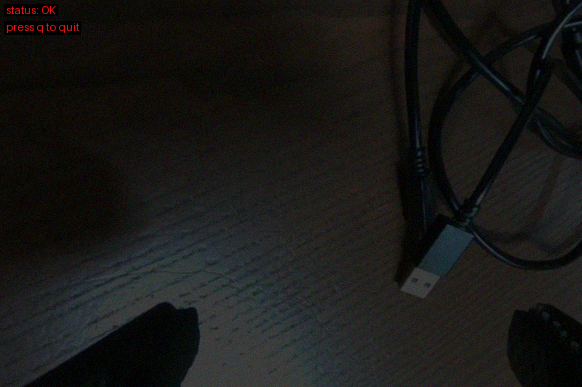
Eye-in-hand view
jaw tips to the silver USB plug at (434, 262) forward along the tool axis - 6 centimeters
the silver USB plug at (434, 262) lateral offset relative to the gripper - right: 3 centimeters
